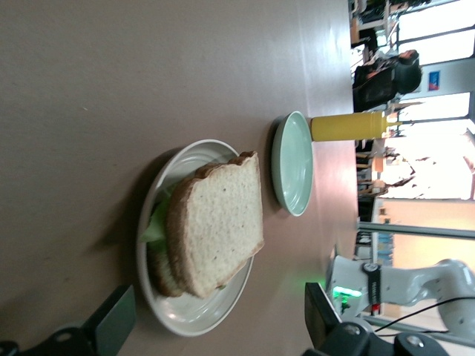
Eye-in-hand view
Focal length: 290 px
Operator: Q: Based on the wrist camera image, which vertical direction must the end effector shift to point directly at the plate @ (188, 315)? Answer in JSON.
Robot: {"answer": "down"}
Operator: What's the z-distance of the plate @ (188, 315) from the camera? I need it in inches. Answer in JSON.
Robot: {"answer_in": 11}
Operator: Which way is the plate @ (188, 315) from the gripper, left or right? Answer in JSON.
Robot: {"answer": "left"}
